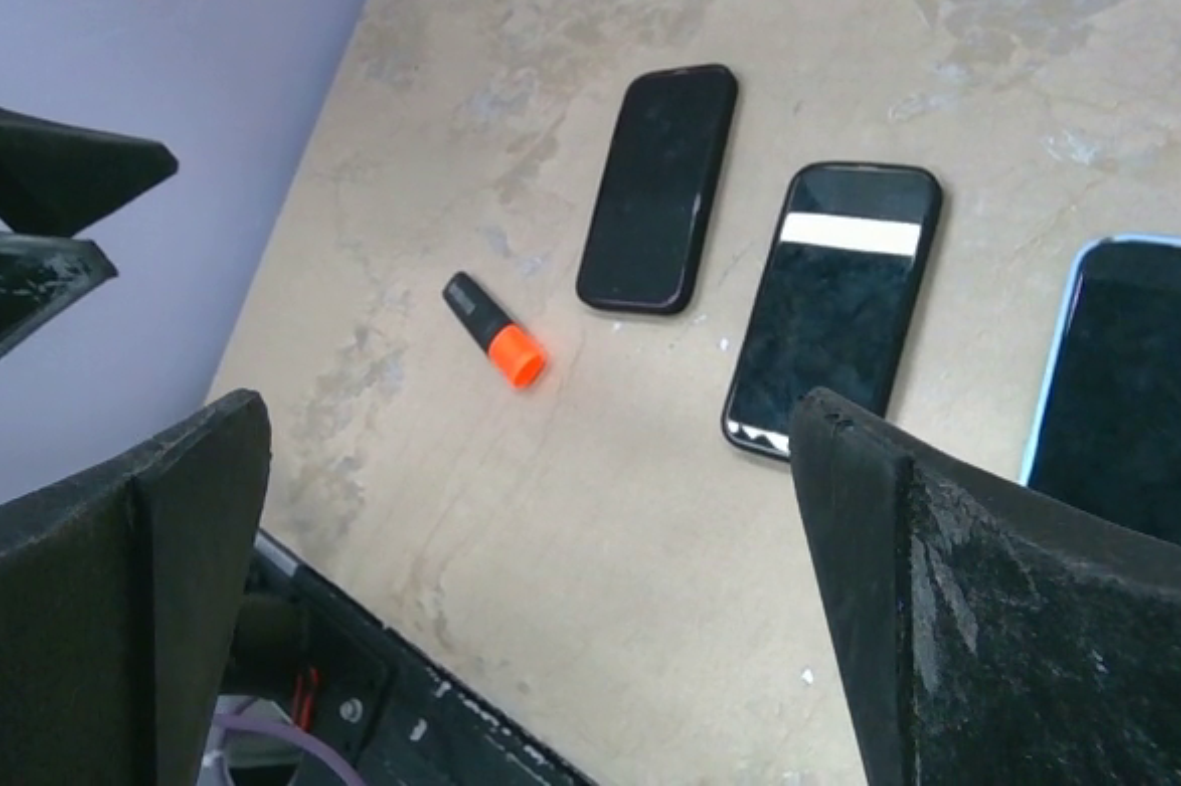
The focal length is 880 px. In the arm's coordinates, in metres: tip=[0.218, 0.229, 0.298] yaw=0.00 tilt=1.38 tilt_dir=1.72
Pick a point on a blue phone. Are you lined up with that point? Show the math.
Blue phone: pixel (1159, 423)
Where the gripper would land if lowered straight down: (987, 583)
Error right in the picture ≈ 0.073 m
Error up in the picture ≈ 0.050 m
Picture right, in the arm's axes = (cos(yaw), sin(yaw)) = (cos(0.00), sin(0.00)) = (1.000, 0.000)
Picture up, in the arm's axes = (-sin(yaw), cos(yaw)) = (0.000, 1.000)
Move = error right × picture right + error up × picture up = 0.073 × (1.000, 0.000) + 0.050 × (0.000, 1.000) = (0.073, 0.050) m
New position = tip + move = (0.218, 0.229) + (0.073, 0.050) = (0.291, 0.279) m
Length of the move = √(0.073² + 0.050²) = 0.088 m
Lined up (within 0.02 m)? 0.088 ≥ 0.02, so no
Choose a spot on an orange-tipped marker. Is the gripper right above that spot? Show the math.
Orange-tipped marker: pixel (501, 338)
Where the gripper would land if lowered straight down: (987, 583)
Error right in the picture ≈ -0.242 m
Error up in the picture ≈ 0.166 m
Picture right, in the arm's axes = (cos(yaw), sin(yaw)) = (cos(0.00), sin(0.00)) = (1.000, 0.000)
Picture up, in the arm's axes = (-sin(yaw), cos(yaw)) = (0.000, 1.000)
Move = error right × picture right + error up × picture up = -0.242 × (1.000, 0.000) + 0.166 × (0.000, 1.000) = (-0.242, 0.166) m
New position = tip + move = (0.218, 0.229) + (-0.242, 0.166) = (-0.024, 0.395) m
Length of the move = √((-0.242)² + 0.166²) = 0.293 m
Lined up (within 0.02 m)? 0.293 ≥ 0.02, so no
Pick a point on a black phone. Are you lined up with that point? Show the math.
Black phone: pixel (638, 268)
Where the gripper would land if lowered straight down: (987, 583)
Error right in the picture ≈ -0.145 m
Error up in the picture ≈ 0.185 m
Picture right, in the arm's axes = (cos(yaw), sin(yaw)) = (cos(0.00), sin(0.00)) = (1.000, 0.000)
Picture up, in the arm's axes = (-sin(yaw), cos(yaw)) = (0.000, 1.000)
Move = error right × picture right + error up × picture up = -0.145 × (1.000, 0.000) + 0.185 × (0.000, 1.000) = (-0.145, 0.185) m
New position = tip + move = (0.218, 0.229) + (-0.145, 0.185) = (0.073, 0.414) m
Length of the move = √((-0.145)² + 0.185²) = 0.235 m
Lined up (within 0.02 m)? 0.235 ≥ 0.02, so no
